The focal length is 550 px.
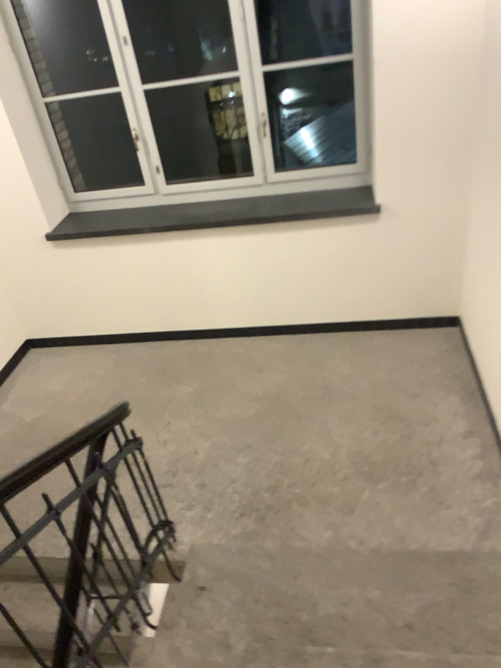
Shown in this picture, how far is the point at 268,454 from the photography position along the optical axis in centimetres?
320

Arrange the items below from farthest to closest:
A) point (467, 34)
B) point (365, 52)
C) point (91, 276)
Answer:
point (91, 276)
point (365, 52)
point (467, 34)

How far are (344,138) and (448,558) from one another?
2636 millimetres

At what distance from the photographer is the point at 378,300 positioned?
3984 millimetres

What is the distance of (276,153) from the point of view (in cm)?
381

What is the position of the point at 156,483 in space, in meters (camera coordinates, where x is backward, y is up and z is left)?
(-3.15, -0.89, 0.53)

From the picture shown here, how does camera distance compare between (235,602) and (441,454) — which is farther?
(441,454)

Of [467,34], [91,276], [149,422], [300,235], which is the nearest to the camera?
[467,34]

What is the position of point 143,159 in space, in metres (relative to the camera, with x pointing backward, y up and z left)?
(-3.90, 1.19, 0.75)

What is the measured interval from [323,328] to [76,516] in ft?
8.57

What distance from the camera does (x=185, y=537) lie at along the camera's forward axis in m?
2.72

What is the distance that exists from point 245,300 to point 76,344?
1463 millimetres

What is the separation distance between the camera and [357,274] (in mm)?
3898

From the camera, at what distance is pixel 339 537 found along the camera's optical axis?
2.60 metres

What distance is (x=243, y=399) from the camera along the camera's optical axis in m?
3.62

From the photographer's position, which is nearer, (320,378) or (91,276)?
(320,378)

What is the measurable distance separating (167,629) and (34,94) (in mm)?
3308

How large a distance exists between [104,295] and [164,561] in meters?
2.44

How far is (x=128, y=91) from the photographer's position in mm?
3625

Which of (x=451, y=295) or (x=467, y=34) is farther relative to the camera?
(x=451, y=295)

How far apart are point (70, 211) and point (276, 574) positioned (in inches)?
113

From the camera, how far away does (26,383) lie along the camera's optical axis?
411 centimetres

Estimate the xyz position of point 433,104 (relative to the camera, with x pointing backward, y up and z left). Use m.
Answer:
(-3.19, 1.29, -1.06)
